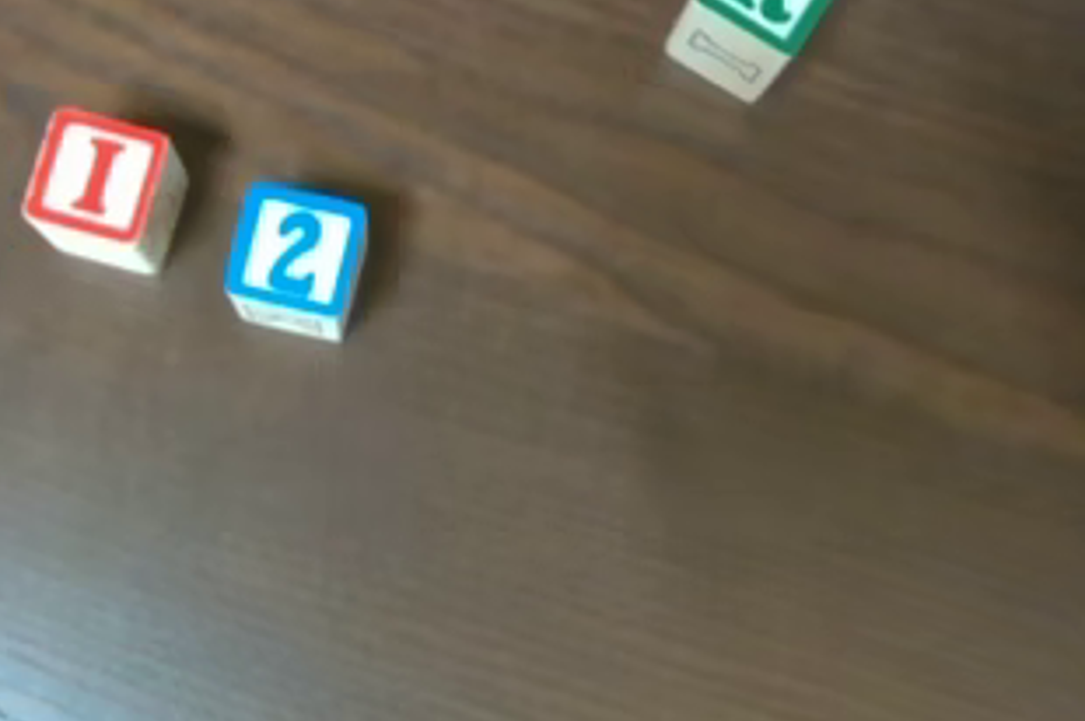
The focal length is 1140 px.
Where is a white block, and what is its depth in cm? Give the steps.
Position in the image: (302, 229)
Edges: (232, 246), (359, 275)
Size in the image = √((359 − 232)² + (275 − 246)²) = 130 px
Actual size ≈ 3.2 cm
Distance = focal length × actual size ÷ size in the image = 1140 × 3.2 ÷ 130 = 28.1 cm
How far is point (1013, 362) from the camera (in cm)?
30.9
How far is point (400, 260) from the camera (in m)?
0.310
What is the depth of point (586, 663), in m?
0.302
